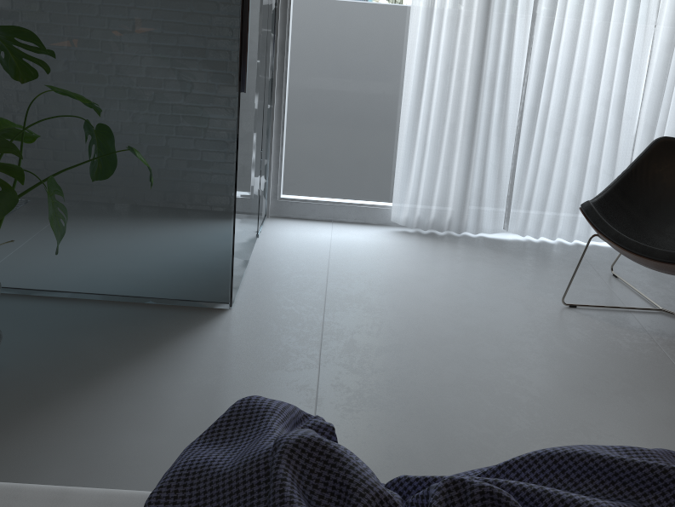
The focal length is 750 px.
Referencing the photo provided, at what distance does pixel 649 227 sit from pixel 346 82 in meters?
1.65

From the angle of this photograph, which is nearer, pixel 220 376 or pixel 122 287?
pixel 220 376

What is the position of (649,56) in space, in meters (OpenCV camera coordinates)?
(1.56, -0.98, 3.65)

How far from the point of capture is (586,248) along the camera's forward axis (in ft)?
10.1

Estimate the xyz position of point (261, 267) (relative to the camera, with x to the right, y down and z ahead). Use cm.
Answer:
(-34, 6, 337)

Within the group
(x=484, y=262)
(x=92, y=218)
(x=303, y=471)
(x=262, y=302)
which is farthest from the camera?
(x=484, y=262)

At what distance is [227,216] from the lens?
2.81m

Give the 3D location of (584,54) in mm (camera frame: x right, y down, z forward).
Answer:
(1234, -993, 3653)

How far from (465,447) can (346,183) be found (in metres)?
2.12

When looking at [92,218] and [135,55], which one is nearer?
[135,55]

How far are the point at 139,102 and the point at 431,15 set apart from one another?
1.60m

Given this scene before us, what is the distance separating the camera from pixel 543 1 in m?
3.62

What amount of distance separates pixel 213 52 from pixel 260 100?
0.76 metres

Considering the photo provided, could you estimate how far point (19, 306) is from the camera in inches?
112

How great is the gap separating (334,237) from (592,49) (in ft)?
5.30

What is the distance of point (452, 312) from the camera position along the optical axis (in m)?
3.05

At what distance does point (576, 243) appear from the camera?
13.2 ft

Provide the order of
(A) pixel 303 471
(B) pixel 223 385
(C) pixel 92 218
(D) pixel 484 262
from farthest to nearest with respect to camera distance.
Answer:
(D) pixel 484 262
(C) pixel 92 218
(B) pixel 223 385
(A) pixel 303 471

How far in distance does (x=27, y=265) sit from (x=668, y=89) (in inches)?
122

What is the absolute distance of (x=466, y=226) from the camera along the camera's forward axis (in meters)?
4.01

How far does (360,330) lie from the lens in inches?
112

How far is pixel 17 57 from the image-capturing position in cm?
224

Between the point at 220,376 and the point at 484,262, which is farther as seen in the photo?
the point at 484,262
